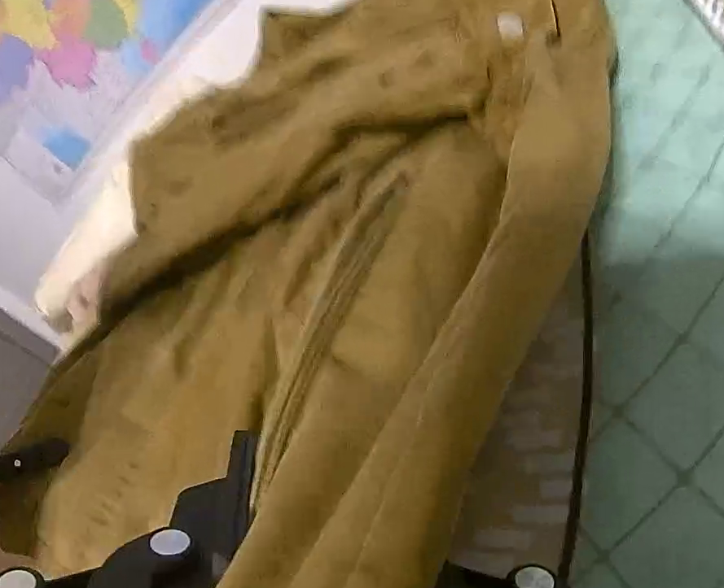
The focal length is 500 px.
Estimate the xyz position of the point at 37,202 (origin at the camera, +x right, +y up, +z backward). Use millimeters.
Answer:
(-706, 221, -949)

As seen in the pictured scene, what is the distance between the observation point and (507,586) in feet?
0.24

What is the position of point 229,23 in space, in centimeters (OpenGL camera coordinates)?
(-14.7, 33.6, -54.4)

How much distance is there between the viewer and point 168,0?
52.3 centimetres

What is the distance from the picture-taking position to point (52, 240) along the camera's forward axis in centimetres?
107.2

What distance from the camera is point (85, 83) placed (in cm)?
65.7

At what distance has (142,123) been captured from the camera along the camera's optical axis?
28.05 inches

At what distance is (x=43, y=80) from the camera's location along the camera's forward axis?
65.9cm

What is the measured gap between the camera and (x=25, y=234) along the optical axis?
1082 mm

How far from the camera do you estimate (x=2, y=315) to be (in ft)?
4.68

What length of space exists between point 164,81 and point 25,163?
454 millimetres

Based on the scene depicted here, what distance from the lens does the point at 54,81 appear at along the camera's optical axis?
0.66m

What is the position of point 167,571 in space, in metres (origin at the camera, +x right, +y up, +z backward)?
(-0.031, -0.046, -0.070)
